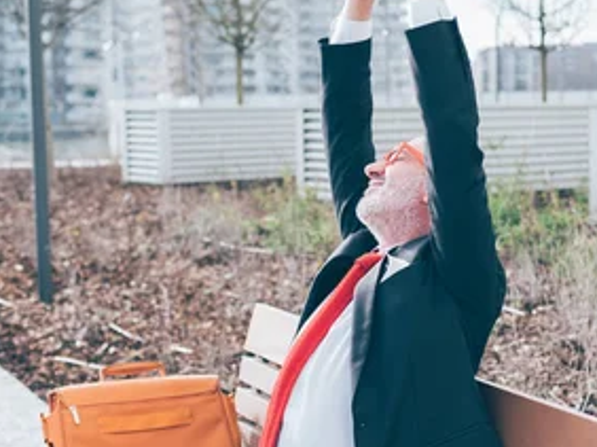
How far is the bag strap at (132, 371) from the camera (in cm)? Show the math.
Edges: (99, 373), (165, 368)
True size ≈ 20.4 cm
Size in the image = √((165 − 99)² + (373 − 368)²) = 66 px
Focal length ≈ 1190 px
Depth = focal length × true size / size in the image = 1190 × 20.4 / 66 = 367.8 cm
